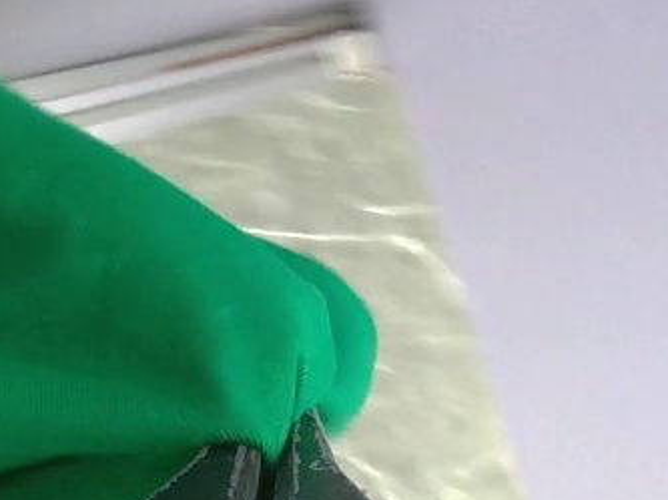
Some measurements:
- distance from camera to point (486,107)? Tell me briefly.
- Point (486,107) appears at a camera distance of 59.8 centimetres.
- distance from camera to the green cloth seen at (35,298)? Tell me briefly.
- The green cloth seen at (35,298) appears at a camera distance of 14.7 centimetres.
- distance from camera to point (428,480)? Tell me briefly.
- Point (428,480) appears at a camera distance of 60.2 centimetres.
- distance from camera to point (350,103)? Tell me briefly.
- Point (350,103) appears at a camera distance of 60.2 centimetres.
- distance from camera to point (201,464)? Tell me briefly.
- Point (201,464) appears at a camera distance of 10.4 centimetres.
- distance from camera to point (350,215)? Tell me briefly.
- Point (350,215) appears at a camera distance of 58.4 centimetres.
